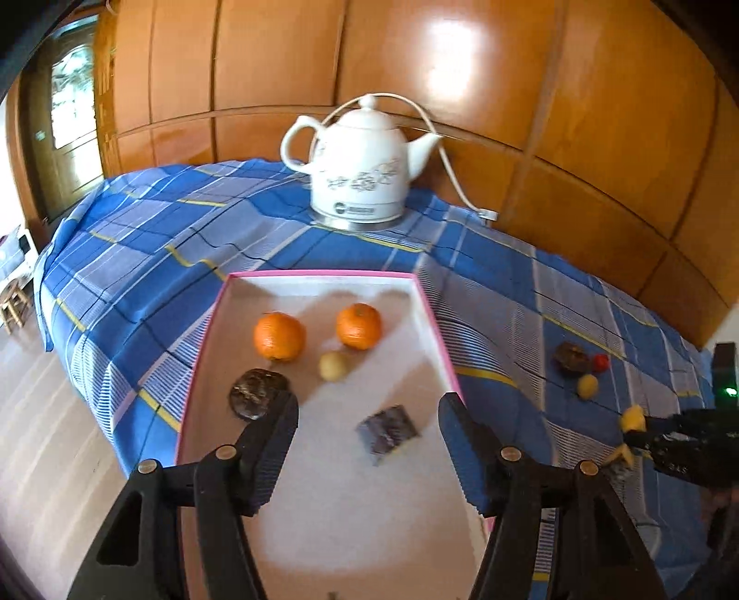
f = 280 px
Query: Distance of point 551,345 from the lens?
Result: It's 288 mm away.
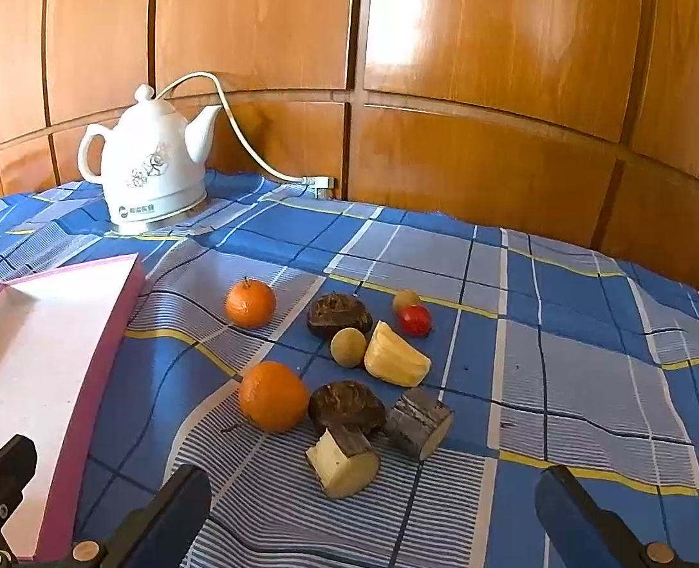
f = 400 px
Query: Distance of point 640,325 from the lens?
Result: It's 345 mm away.
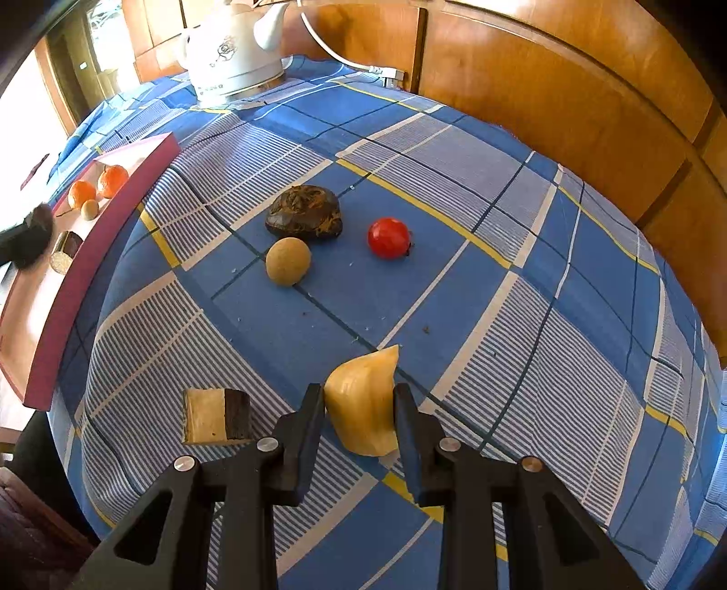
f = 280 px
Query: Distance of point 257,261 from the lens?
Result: It's 170 mm away.
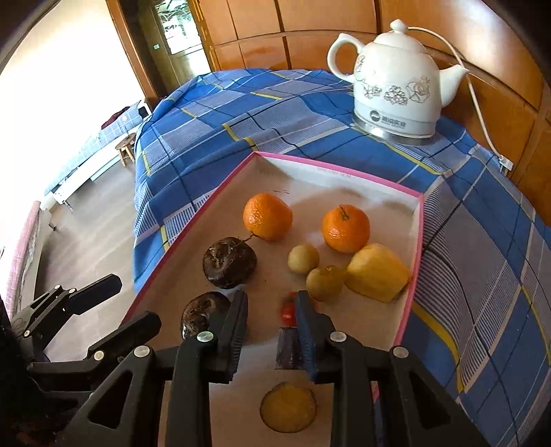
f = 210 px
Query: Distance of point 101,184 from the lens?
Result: It's 1558 mm away.
